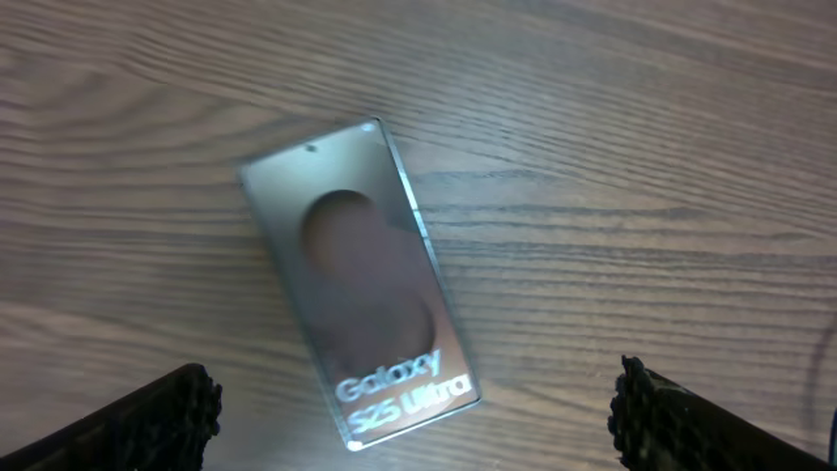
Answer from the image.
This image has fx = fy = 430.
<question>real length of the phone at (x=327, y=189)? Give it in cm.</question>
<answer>16.2</answer>
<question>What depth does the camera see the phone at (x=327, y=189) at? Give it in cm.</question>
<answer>21.6</answer>
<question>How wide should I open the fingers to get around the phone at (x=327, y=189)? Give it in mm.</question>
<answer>78</answer>
